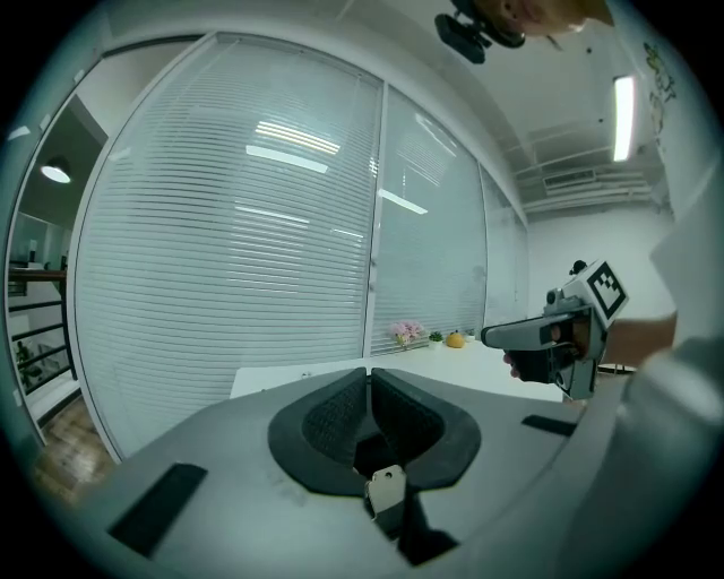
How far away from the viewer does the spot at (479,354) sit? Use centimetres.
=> 70.9 centimetres
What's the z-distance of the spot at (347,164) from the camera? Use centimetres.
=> 60.4 centimetres
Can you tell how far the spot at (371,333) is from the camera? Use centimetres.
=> 65.0 centimetres
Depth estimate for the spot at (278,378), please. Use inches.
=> 15.9 inches
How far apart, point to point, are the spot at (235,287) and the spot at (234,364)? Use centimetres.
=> 23.4 centimetres
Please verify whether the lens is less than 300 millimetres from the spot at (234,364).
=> no
